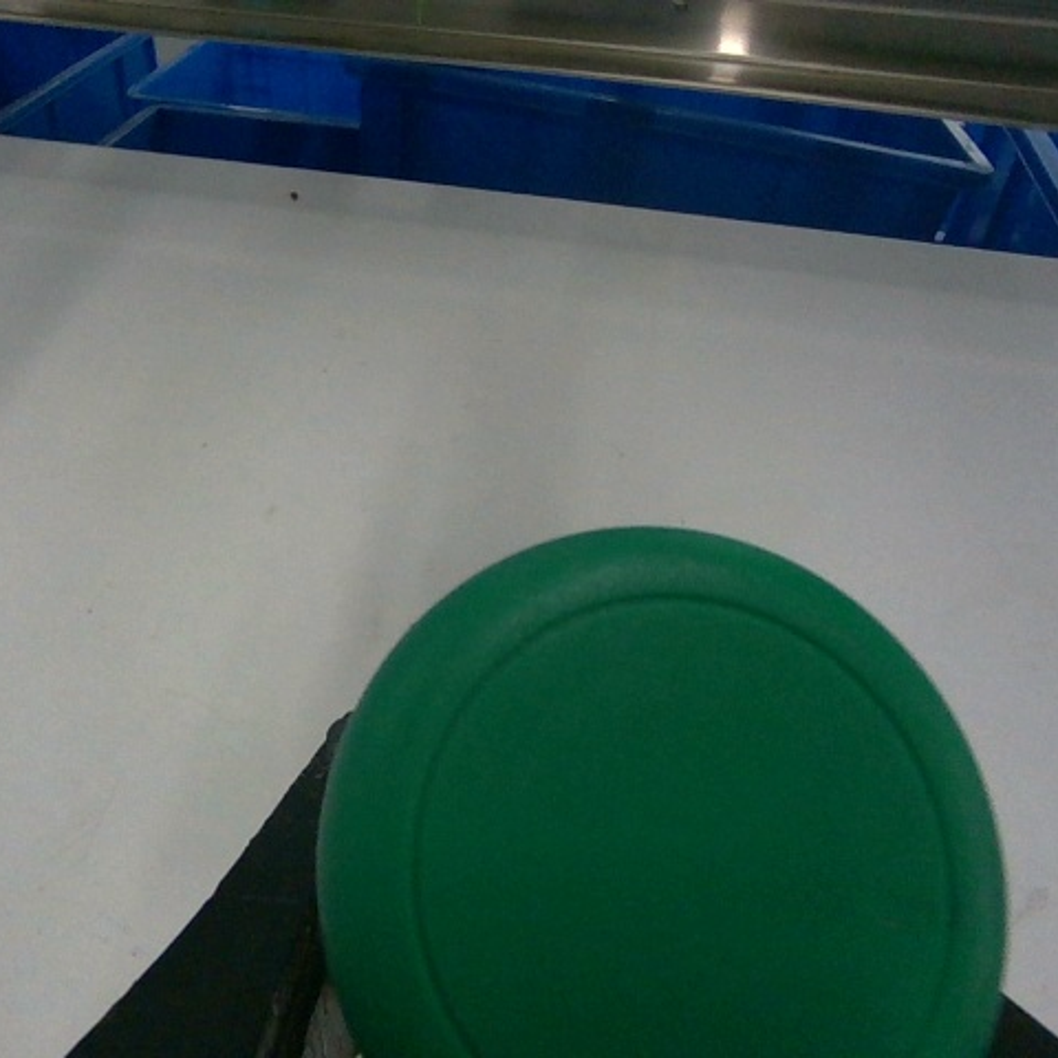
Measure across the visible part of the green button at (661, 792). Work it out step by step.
Actual size ≈ 4.8 cm
Edges: (325, 792), (986, 792)
Size in the image = 986 − 325 = 661 px
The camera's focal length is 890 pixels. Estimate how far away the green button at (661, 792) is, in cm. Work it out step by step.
Distance = focal length × actual size / size in the image = 890 × 4.8 / 661 = 6.5 cm
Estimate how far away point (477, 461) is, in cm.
34.6
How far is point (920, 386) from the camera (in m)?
0.38
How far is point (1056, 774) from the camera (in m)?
0.28
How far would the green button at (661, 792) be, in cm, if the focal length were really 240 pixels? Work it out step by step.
Distance = focal length × actual size / size in the image = 240 × 4.8 / 661 = 1.7 cm
